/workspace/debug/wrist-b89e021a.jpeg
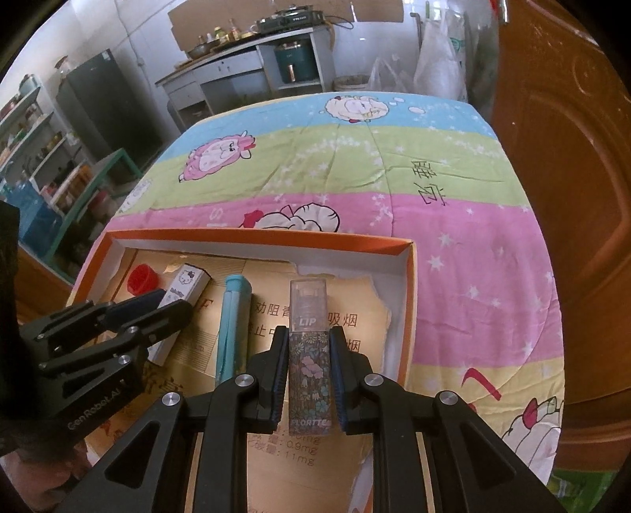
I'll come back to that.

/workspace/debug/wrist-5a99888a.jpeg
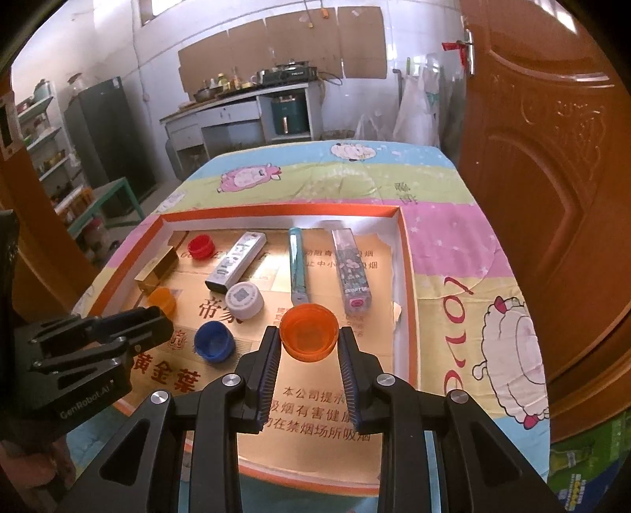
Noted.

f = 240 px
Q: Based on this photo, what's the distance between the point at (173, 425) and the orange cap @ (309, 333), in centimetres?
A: 8
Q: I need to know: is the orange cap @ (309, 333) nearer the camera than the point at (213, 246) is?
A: Yes.
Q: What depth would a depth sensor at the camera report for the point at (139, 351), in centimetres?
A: 12
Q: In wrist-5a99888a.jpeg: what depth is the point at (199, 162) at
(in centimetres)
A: 176
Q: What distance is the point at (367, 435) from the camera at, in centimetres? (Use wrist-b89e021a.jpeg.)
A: 10
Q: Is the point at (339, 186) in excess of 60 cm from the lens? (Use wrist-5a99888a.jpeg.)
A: No.
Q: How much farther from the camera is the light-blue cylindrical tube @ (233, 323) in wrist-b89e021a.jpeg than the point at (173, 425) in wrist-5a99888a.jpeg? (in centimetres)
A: 7
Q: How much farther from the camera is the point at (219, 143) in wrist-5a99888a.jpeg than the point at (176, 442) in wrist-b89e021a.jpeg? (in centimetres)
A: 164
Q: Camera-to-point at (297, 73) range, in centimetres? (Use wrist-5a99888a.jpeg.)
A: 110
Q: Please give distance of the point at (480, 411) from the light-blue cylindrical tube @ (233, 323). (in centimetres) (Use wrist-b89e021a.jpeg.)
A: 15
